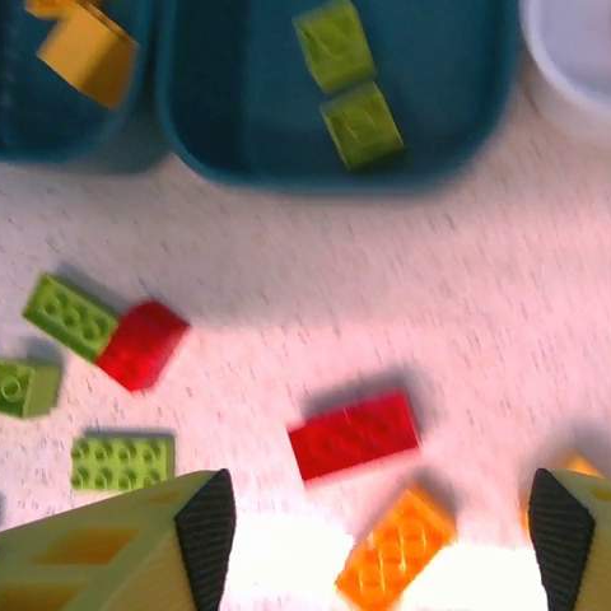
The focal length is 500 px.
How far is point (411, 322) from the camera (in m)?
0.273
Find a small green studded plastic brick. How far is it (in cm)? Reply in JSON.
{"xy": [108, 463], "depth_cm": 29.3}
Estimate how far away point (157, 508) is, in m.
0.074
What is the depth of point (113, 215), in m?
0.312
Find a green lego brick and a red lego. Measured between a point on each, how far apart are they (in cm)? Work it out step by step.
Green lego brick: at (63, 311), depth ≈ 30.3 cm
Red lego: at (374, 429), depth ≈ 25.3 cm
Gap across the image ≈ 20.1 cm
Depth gap = 30.3 − 25.3 = 5.0 cm
Straight-line distance = √(gap across the image² + depth gap²) = √(20.1² + 5.0²) = 20.7 cm
